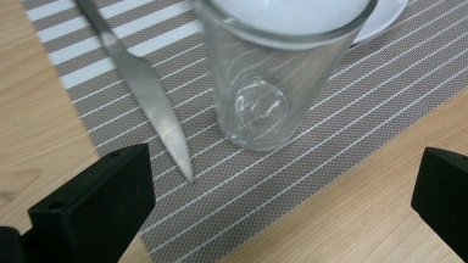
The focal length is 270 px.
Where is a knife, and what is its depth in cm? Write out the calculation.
Location: (143, 91)
Endpoints: (131, 91), (156, 74)
Size in pixels = √((156 - 131)² + (91 - 74)²) = 30 px
Real size ≈ 2.1 cm
Distance from the camera = focal length × real size / size in pixels = 270 × 2.1 / 30 = 18.9 cm
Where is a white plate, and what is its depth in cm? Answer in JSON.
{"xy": [384, 21], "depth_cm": 20.5}
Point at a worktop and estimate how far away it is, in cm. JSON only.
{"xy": [340, 242], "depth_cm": 16.5}
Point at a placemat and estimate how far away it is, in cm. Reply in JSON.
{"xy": [377, 104], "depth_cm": 19.9}
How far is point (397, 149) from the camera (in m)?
0.19
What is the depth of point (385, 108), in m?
0.20
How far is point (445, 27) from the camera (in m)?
0.23
